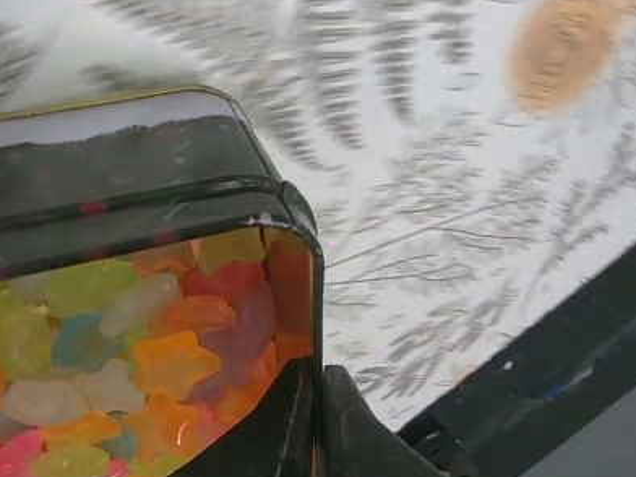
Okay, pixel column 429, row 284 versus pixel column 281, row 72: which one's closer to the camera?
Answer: pixel column 281, row 72
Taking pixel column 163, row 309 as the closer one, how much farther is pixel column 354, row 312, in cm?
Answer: 7.5 cm
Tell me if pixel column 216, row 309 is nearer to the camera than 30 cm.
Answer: yep
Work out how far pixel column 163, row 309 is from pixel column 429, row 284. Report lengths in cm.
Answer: 11.5 cm
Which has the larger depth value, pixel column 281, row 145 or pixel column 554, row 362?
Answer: pixel column 554, row 362
